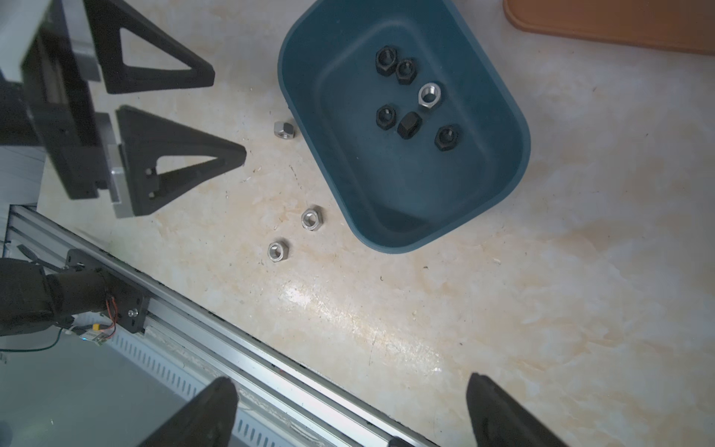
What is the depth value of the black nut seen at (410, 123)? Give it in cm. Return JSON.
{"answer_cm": 26.2}
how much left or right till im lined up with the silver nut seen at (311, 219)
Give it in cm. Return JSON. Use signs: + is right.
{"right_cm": -5.5}
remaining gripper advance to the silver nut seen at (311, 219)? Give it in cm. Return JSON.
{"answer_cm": 23.5}
